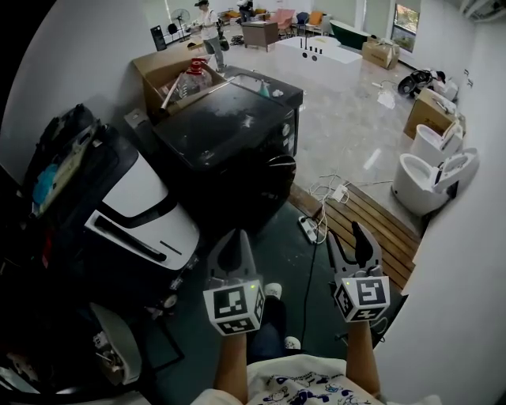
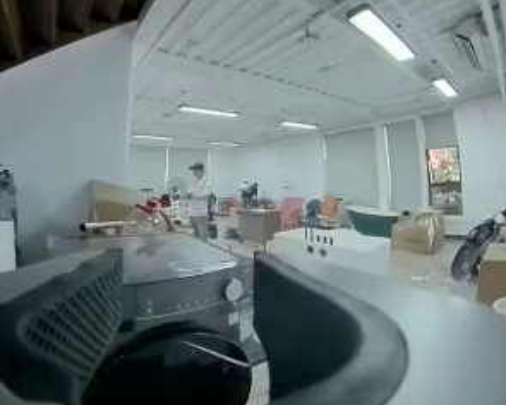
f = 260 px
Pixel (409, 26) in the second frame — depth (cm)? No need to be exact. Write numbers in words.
two hundred nineteen centimetres
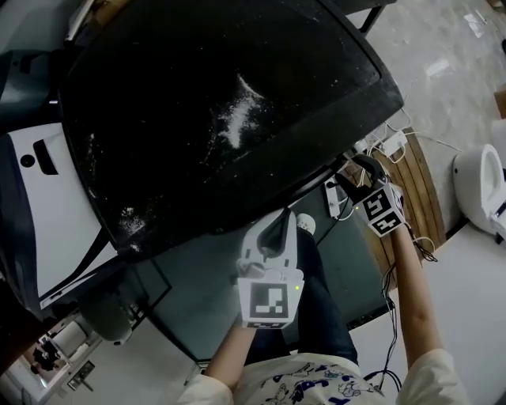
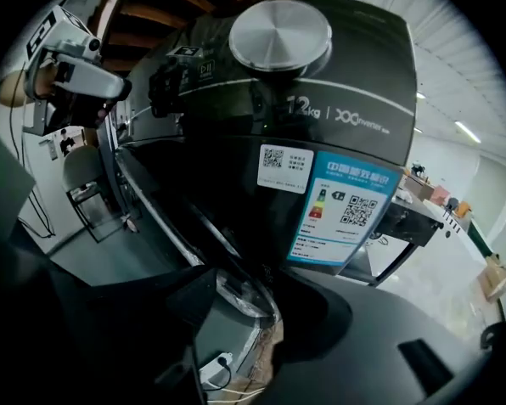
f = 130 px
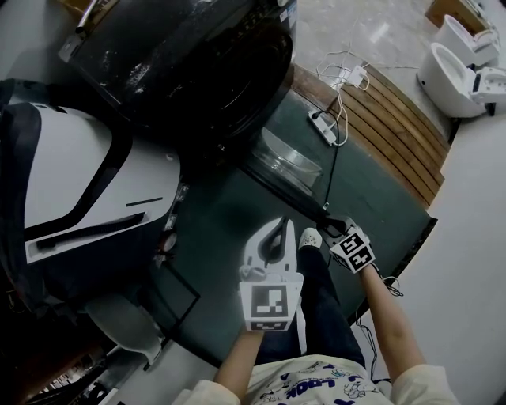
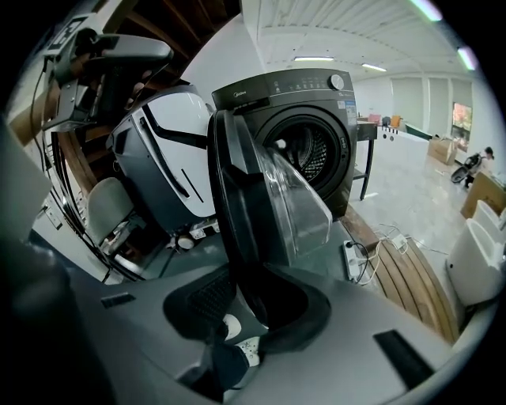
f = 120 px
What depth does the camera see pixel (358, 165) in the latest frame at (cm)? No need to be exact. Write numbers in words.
one hundred sixty-eight centimetres
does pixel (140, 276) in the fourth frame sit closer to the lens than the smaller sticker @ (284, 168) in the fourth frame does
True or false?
false
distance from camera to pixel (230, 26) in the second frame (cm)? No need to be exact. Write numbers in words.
two hundred seven centimetres
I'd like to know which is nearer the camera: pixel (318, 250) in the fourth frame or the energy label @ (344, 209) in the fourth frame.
the energy label @ (344, 209) in the fourth frame
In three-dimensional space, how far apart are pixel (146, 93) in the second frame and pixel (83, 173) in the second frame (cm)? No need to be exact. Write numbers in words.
two hundred sixty-four centimetres
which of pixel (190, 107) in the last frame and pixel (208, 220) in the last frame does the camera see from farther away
pixel (208, 220) in the last frame
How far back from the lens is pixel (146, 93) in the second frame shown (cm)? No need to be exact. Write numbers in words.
three hundred sixty-nine centimetres
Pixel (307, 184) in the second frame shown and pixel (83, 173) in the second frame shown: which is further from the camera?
pixel (307, 184) in the second frame shown
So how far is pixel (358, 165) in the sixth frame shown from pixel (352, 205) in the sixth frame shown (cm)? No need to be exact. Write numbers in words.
one hundred twenty-five centimetres
